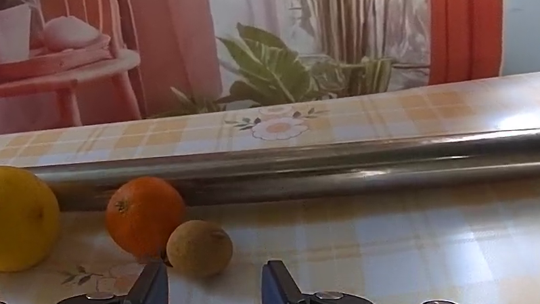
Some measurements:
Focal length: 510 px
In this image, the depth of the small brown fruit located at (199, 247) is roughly 8.5 in.
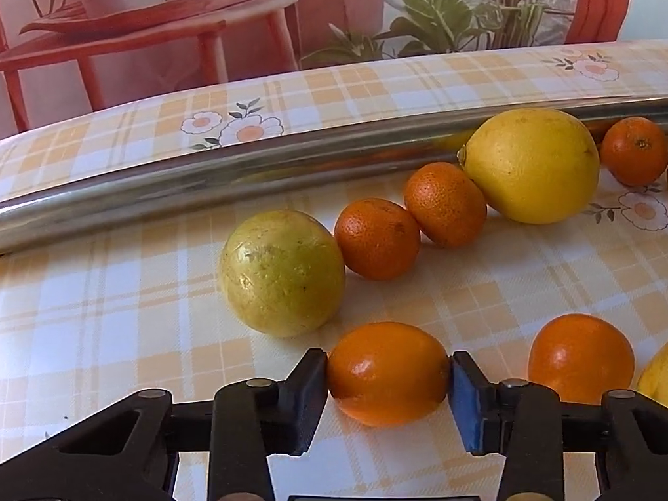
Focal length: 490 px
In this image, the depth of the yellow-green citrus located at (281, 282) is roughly 6.6 in.
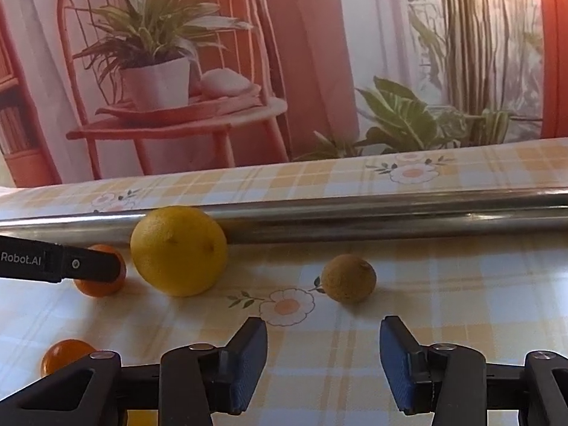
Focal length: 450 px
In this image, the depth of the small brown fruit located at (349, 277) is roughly 9.0 in.
